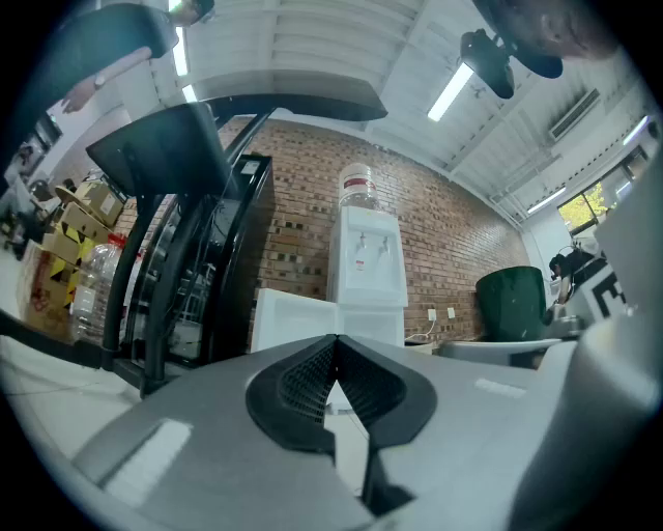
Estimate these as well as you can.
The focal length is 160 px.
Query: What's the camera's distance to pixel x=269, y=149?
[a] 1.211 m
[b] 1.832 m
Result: [a] 1.211 m
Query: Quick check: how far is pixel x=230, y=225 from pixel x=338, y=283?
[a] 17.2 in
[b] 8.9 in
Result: [a] 17.2 in
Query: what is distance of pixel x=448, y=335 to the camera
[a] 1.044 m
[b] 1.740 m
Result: [a] 1.044 m
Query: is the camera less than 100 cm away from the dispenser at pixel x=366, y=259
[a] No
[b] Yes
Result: [b] Yes
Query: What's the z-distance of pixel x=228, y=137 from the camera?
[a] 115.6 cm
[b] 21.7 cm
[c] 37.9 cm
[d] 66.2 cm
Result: [a] 115.6 cm
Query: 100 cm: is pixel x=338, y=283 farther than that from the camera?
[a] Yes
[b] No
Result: [b] No
